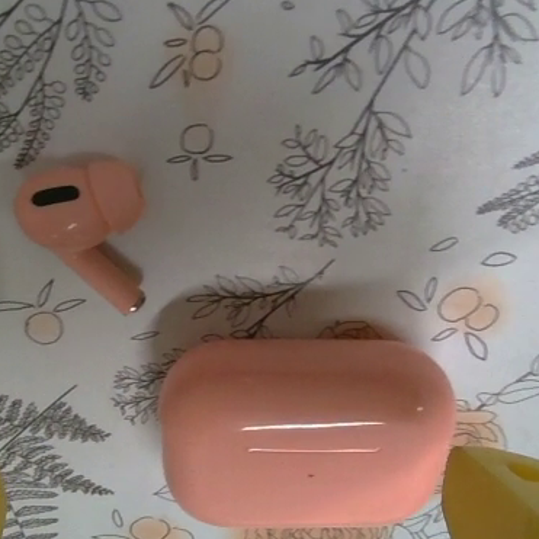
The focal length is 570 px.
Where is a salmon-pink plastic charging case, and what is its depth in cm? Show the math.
Location: (289, 433)
Edge pixels: (163, 433), (452, 433)
Size in pixels = 452 - 163 = 289 px
Actual size ≈ 5.7 cm
Distance from the camera = focal length × actual size / size in pixels = 570 × 5.7 / 289 = 11.2 cm
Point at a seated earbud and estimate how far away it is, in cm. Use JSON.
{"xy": [67, 208], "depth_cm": 9.4}
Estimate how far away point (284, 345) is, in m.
0.112
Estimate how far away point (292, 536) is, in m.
0.151
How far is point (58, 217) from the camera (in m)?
0.094
